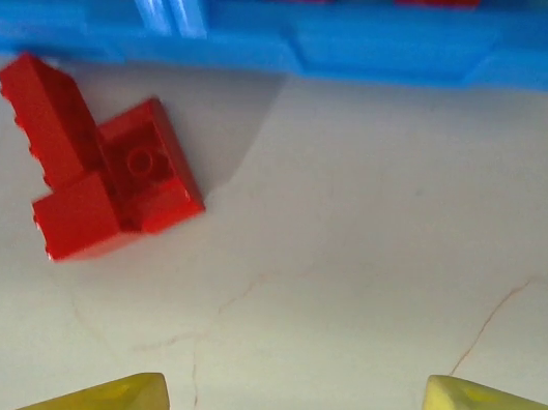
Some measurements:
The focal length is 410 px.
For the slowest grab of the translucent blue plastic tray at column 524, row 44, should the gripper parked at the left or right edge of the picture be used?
Left
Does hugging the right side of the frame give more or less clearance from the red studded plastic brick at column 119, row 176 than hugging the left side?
More
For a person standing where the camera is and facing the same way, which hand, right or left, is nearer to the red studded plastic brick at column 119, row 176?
Left
